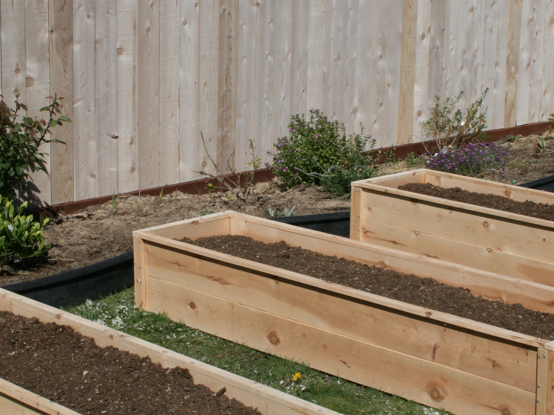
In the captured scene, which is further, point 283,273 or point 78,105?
point 78,105

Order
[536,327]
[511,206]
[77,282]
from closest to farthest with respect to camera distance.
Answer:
[536,327] < [77,282] < [511,206]

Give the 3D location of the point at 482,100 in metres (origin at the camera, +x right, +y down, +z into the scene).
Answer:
(1.95, -1.02, 10.04)

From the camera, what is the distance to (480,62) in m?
10.1

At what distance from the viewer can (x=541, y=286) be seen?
5.57 meters

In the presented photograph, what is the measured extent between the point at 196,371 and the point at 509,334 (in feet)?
4.60

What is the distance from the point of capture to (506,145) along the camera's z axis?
10.3 meters

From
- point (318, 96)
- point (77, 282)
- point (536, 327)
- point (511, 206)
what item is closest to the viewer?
point (536, 327)

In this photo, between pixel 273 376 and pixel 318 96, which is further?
pixel 318 96

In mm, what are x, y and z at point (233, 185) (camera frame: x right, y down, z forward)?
(-340, -176, 8430)

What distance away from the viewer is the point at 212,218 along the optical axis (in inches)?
269

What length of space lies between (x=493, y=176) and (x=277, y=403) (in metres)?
5.39

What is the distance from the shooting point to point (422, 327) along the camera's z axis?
5030mm

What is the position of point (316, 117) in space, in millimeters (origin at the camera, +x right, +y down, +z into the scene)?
(329, -750, 8821)

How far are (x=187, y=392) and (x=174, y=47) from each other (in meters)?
3.98

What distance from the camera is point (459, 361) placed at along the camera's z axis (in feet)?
16.2

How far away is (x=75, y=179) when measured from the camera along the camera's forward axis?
7.46 meters

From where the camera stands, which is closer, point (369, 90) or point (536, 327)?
point (536, 327)

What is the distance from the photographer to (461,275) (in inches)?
232

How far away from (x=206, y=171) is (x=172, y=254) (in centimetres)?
216

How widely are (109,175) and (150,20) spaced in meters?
1.16

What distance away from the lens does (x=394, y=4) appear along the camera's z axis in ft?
30.3

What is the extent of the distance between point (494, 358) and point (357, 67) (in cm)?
468
